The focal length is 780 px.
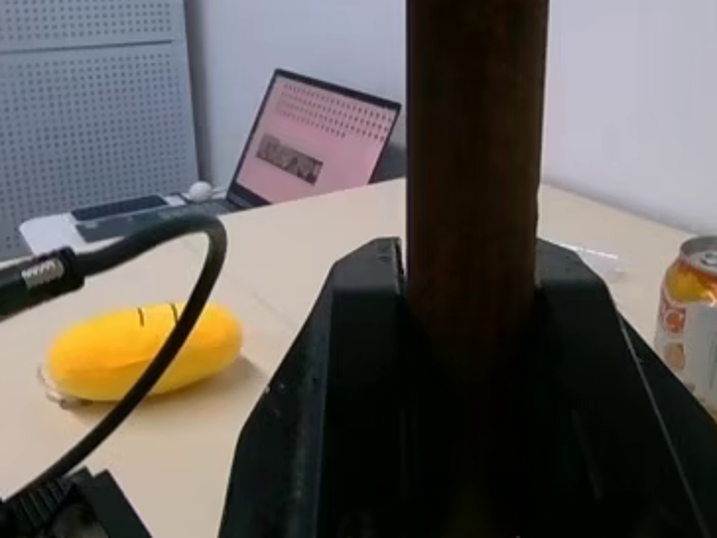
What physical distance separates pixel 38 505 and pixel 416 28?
0.168 metres

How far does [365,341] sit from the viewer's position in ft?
0.236

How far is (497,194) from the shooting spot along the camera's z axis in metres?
0.070

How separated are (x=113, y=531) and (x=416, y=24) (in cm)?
15.4

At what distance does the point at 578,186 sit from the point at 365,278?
745mm

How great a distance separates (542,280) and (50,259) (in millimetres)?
115

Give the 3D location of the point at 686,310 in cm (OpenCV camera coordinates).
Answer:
(15.3, 1.9, 36.4)

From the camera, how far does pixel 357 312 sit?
0.075m

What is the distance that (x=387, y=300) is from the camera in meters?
0.077

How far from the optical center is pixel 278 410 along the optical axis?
0.069 meters

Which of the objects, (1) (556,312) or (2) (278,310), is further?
(2) (278,310)

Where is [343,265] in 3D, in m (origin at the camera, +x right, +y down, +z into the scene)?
(-0.002, -0.001, 0.085)

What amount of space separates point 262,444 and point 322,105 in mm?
1038

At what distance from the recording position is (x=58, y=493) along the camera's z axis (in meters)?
0.194

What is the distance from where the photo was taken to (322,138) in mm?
1081

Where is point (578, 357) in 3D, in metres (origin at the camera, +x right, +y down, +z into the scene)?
(0.020, 0.008, 0.070)

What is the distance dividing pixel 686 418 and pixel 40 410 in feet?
1.433

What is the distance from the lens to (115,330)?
0.455 meters

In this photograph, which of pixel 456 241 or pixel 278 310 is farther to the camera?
pixel 278 310

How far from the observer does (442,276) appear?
7.4 centimetres
